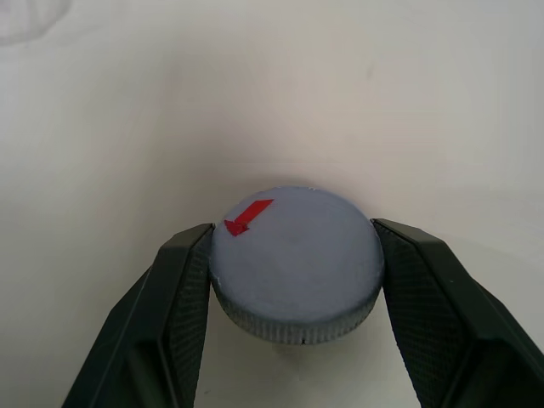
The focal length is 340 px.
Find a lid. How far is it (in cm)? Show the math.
Location: (296, 263)
Opposite edges: (209, 261), (383, 268)
Size in pixels = sqrt((383 - 209)^2 + (268 - 261)^2) = 174 px
Real size ≈ 4.4 cm
Depth = focal length * real size / size in pixels = 340 * 4.4 / 174 = 8.6 cm
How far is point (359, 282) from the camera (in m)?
0.08
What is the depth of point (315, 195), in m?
0.10
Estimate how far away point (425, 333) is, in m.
0.07
